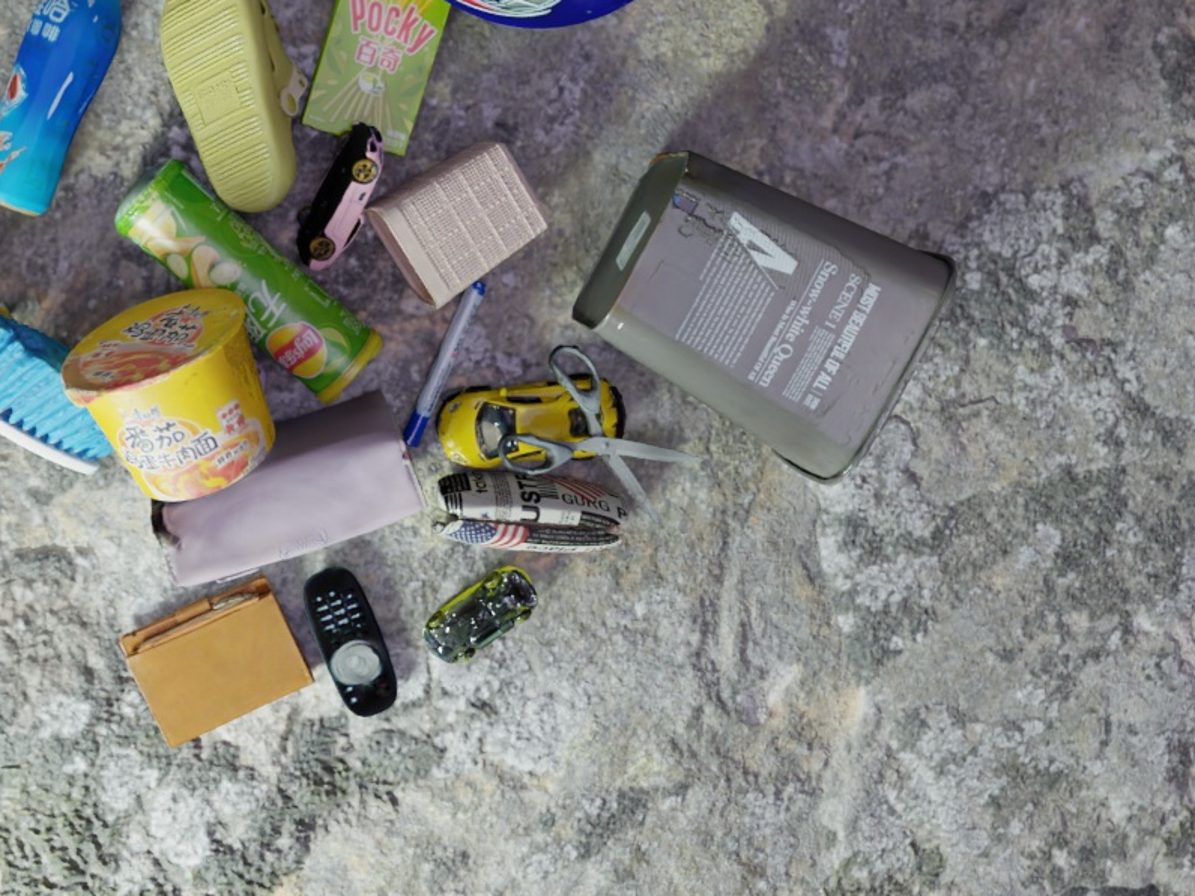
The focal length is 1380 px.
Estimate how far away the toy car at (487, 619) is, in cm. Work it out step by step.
Edge pixels: (429, 649), (531, 579)
Real size parallel to the image plane ≈ 10.4 cm
Apparent size = √((531 - 429)² + (649 - 579)²) = 124 px
Depth = focal length × real size / apparent size = 1380 × 10.4 / 124 = 115.7 cm
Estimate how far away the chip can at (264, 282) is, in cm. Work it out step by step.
Edge pixels: (136, 184), (357, 377)
Real size parallel to the image plane ≈ 22.6 cm
Apparent size = √((357 - 136)² + (377 - 184)²) = 293 px
Depth = focal length × real size / apparent size = 1380 × 22.6 / 293 = 106.4 cm
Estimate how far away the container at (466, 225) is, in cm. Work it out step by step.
Edge pixels: (394, 263), (526, 179)
Real size parallel to the image plane ≈ 12.1 cm
Apparent size = √((526 - 394)² + (263 - 179)²) = 156 px
Depth = focal length × real size / apparent size = 1380 × 12.1 / 156 = 107.0 cm
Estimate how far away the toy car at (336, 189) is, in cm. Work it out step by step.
Edge pixels: (378, 130), (306, 266)
Real size parallel to the image plane ≈ 11.8 cm
Apparent size = √((378 - 306)² + (266 - 130)²) = 154 px
Depth = focal length × real size / apparent size = 1380 × 11.8 / 154 = 105.7 cm
